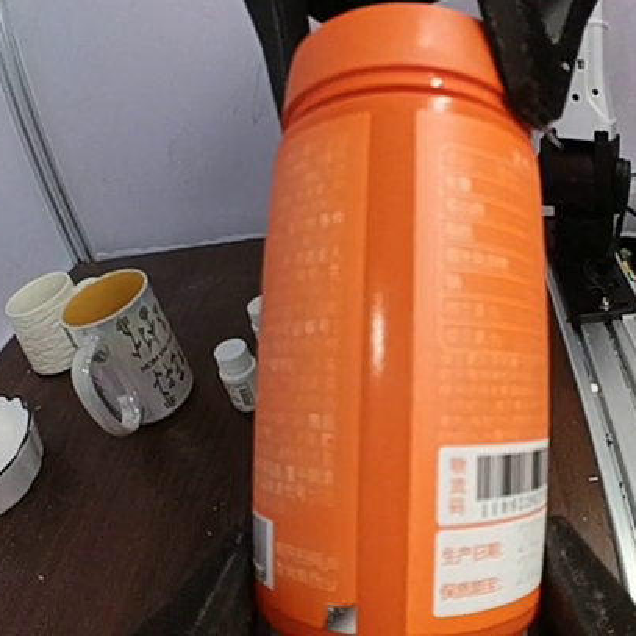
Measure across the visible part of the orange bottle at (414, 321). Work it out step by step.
True span ≈ 4.5 cm
Edge pixels: (264, 316), (547, 326)
Span in pixels = √((547 - 264)² + (326 - 316)²) = 283 px
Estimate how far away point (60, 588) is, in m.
0.292
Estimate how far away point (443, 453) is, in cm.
6.7
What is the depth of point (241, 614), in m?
0.074
